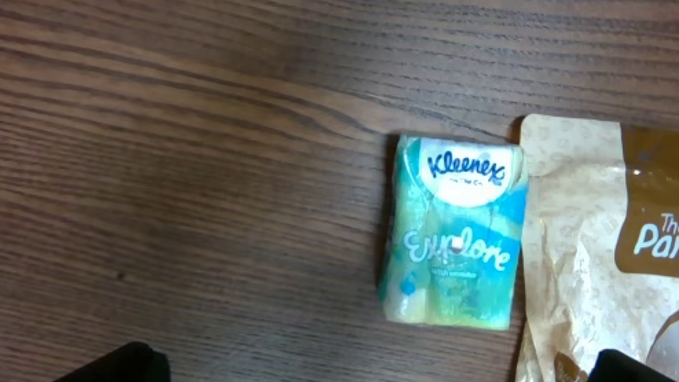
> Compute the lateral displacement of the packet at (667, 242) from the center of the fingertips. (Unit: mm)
right: 123 millimetres
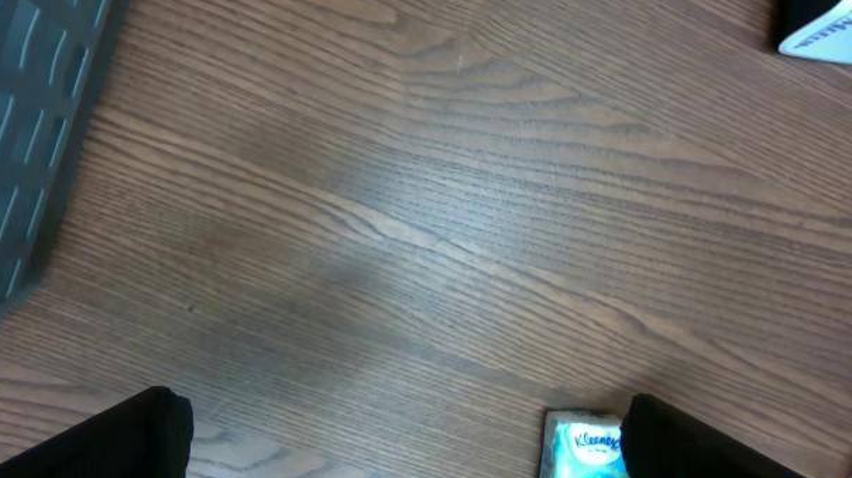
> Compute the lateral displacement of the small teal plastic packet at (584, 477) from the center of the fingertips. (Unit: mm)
right: 116 millimetres
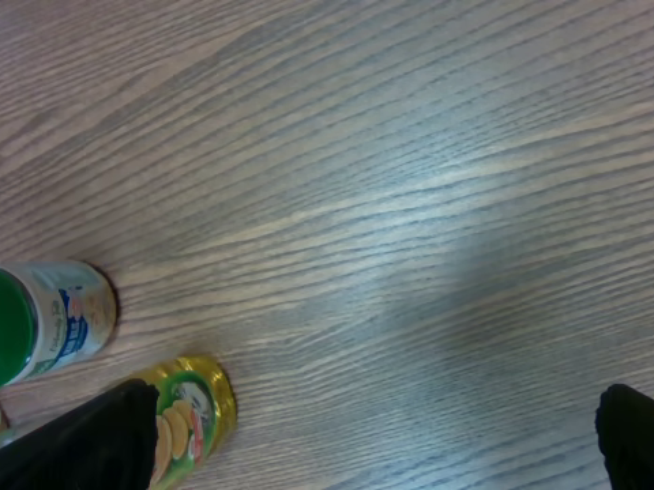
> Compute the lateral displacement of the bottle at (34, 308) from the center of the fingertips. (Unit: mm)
left: 186 millimetres
